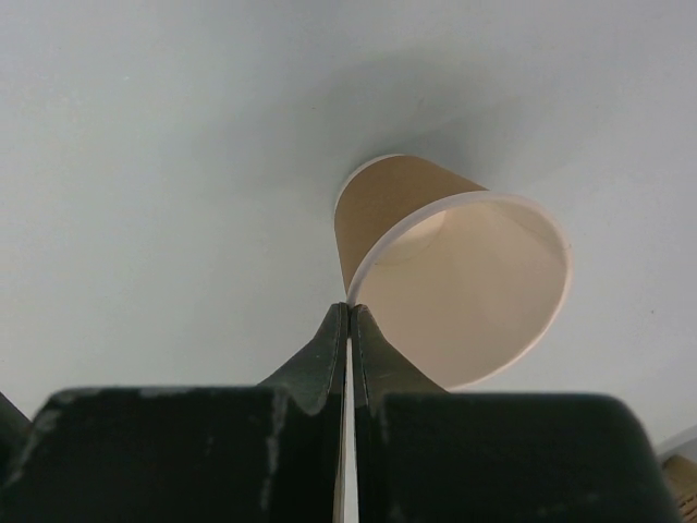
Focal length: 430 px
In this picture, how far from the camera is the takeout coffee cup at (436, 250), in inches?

Its depth is about 8.9 in.

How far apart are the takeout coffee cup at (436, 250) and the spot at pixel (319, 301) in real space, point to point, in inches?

About 2.9 in.

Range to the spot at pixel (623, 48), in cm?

23.1 cm from the camera.

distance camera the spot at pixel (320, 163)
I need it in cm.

21.4 cm or so.

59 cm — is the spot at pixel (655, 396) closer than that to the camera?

yes

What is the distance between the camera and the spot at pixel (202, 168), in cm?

It's roughly 20.0 cm from the lens.

